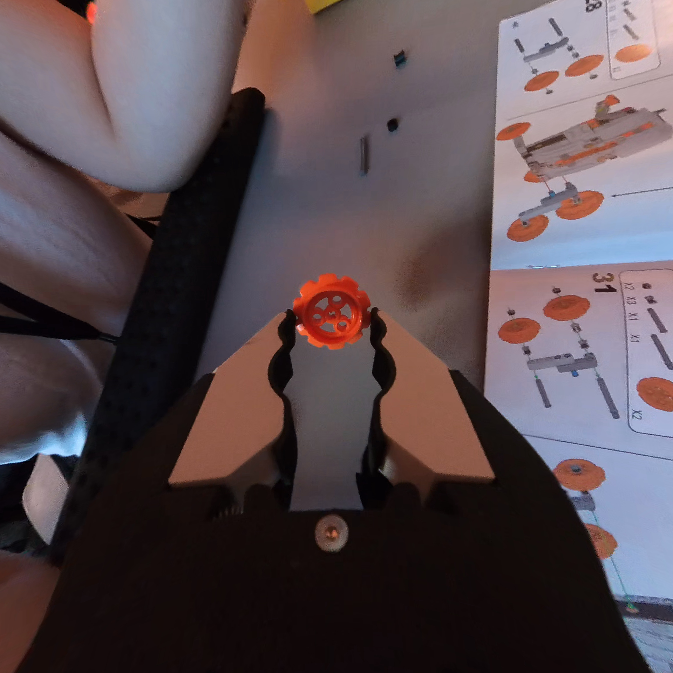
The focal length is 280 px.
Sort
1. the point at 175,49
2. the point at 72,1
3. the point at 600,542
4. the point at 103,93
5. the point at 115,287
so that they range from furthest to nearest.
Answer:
the point at 72,1 → the point at 115,287 → the point at 103,93 → the point at 175,49 → the point at 600,542

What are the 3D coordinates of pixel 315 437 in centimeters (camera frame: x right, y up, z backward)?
(-1.3, -6.3, -17.7)

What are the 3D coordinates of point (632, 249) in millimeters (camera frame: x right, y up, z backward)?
(133, 39, -126)

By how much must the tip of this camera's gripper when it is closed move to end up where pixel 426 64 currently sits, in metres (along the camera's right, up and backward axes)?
(0.069, 0.192, -0.060)

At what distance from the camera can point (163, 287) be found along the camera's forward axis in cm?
25.6

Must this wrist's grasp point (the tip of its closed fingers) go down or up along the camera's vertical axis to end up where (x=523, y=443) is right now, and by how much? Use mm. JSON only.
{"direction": "down", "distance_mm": 40}

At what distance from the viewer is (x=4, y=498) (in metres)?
1.261

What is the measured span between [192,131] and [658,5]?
30.3cm

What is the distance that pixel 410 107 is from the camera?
0.687 feet

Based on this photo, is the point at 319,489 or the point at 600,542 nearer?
the point at 600,542

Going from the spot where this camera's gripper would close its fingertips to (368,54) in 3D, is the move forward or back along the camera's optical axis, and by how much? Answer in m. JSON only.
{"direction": "forward", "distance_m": 0.091}

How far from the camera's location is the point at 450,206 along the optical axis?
176 mm

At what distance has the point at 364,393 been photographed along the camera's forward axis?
17.0 cm

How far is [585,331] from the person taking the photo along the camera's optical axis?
126 millimetres

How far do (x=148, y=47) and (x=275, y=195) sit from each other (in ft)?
0.387

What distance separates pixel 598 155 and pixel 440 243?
7.8 cm

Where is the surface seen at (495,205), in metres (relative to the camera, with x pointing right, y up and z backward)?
(0.083, 0.068, -0.148)

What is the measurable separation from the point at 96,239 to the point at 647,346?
41.8cm

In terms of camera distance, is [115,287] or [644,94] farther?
[115,287]

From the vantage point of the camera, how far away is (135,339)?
0.834 feet

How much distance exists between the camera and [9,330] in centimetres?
22.1

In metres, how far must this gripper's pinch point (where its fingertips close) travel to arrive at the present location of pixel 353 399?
0.056

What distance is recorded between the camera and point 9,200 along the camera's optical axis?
22.7 cm

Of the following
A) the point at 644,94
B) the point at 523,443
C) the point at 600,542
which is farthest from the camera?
the point at 644,94

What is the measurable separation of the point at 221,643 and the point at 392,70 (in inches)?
12.74

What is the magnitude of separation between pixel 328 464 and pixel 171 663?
137 millimetres
